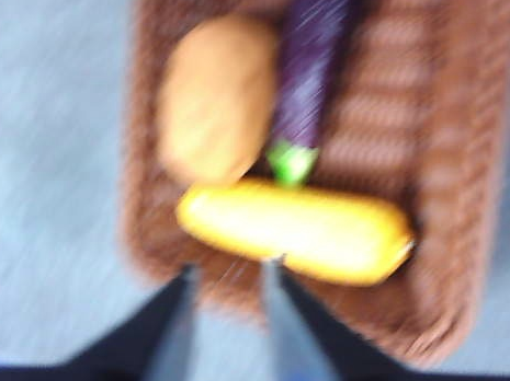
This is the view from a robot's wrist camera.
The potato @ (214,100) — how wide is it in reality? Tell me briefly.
0.066 metres

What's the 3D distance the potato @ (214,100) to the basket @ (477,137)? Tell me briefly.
About 0.124 metres, straight-line.

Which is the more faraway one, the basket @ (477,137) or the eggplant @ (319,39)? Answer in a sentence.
The eggplant is further away.

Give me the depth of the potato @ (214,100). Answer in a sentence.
That's 0.255 metres.

